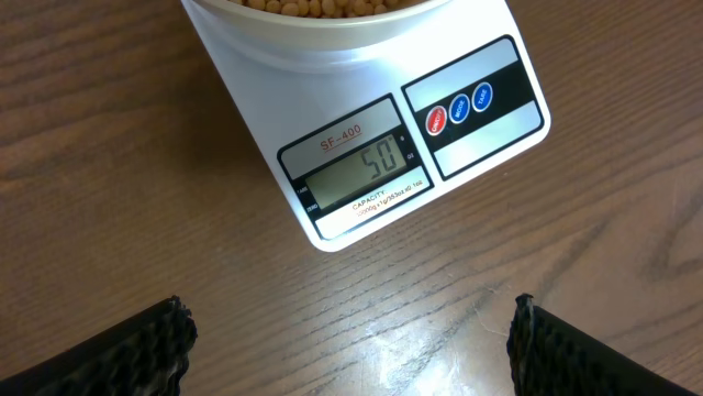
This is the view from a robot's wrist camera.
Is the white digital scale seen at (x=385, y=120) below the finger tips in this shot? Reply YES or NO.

NO.

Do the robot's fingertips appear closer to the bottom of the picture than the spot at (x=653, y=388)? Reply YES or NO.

NO.

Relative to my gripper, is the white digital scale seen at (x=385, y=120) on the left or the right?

Right, no doubt.

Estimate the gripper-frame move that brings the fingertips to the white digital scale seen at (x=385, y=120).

Shift 0.7 inches right, 1.1 inches up and 4.5 inches forward.

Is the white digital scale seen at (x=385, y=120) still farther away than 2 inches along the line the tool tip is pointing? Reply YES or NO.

YES

